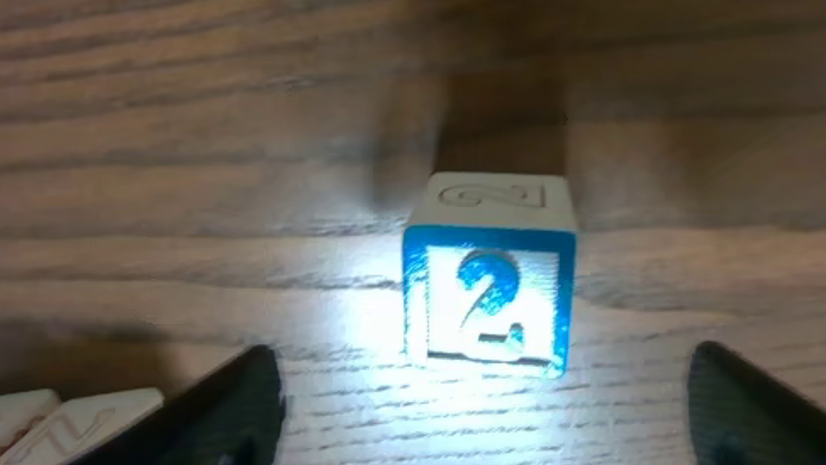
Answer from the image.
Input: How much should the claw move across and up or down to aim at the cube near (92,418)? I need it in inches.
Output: left by 3.8 inches; down by 1.6 inches
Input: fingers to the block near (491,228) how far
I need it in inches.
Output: about 1.1 inches
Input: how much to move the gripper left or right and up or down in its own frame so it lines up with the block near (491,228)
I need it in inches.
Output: right by 0.1 inches; up by 1.0 inches
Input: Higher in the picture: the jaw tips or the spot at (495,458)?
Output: the jaw tips
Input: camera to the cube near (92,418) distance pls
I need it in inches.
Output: about 5.4 inches
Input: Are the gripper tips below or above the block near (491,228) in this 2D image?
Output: below
